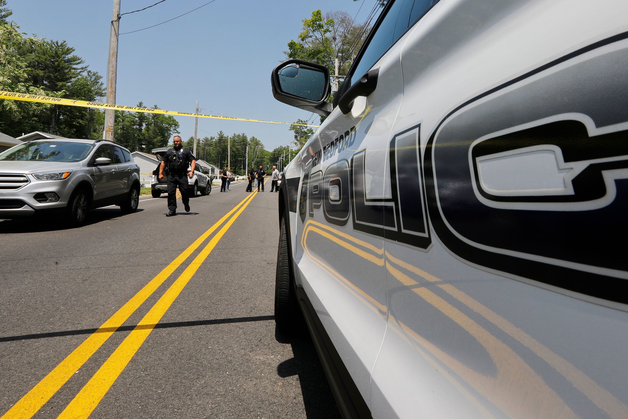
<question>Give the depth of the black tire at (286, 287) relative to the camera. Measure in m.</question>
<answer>2.84</answer>
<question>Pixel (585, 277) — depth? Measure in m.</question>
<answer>1.54</answer>
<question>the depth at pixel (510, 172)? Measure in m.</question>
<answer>1.62</answer>
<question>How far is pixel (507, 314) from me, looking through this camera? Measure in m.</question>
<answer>1.62</answer>
